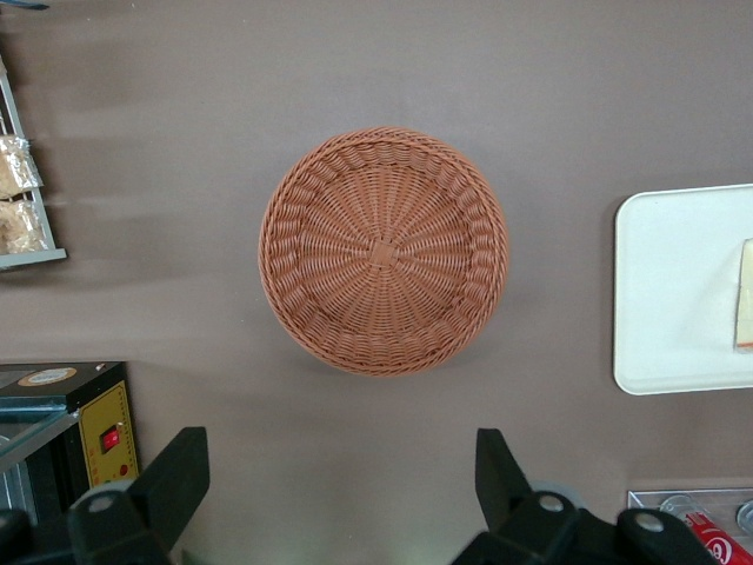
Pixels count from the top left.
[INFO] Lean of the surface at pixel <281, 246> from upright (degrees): 33°
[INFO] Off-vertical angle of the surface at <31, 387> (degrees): 1°
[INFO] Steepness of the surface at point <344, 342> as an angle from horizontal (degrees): 48°
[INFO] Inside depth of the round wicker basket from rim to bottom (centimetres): 5cm
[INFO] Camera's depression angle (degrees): 80°
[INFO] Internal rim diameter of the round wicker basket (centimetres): 27cm
